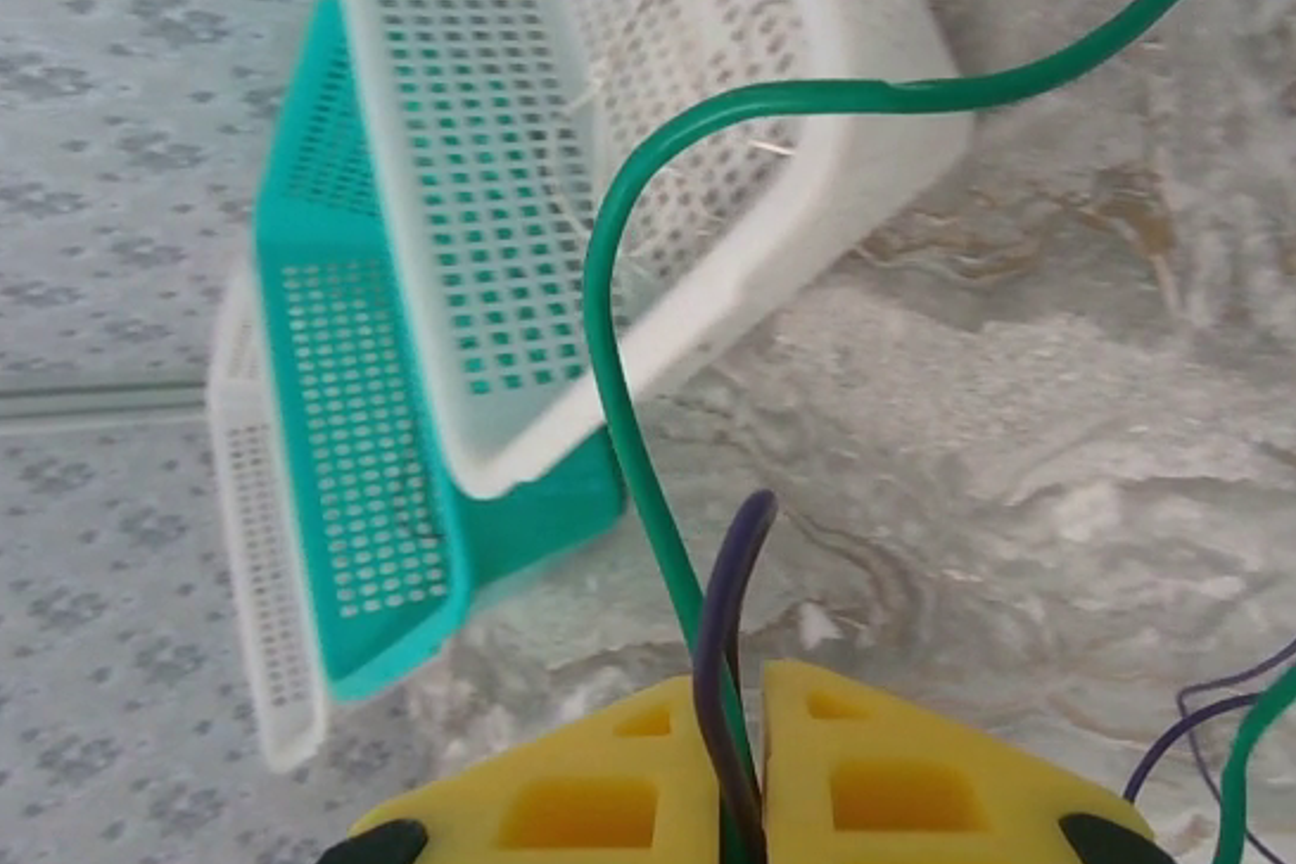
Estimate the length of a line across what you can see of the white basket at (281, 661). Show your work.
Physical size ≈ 36.1 cm
Opposite edges: (220, 304), (298, 763)
Apparent size = √((298 - 220)² + (763 - 304)²) = 466 px
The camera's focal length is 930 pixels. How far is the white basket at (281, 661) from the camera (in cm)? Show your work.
Depth = focal length × physical size / apparent size = 930 × 36.1 / 466 = 72.0 cm
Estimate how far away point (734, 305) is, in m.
0.237
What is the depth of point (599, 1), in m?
0.459
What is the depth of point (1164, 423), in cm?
25.3
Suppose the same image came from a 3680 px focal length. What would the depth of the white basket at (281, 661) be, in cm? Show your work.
Depth = focal length × physical size / apparent size = 3680 × 36.1 / 466 = 285.1 cm
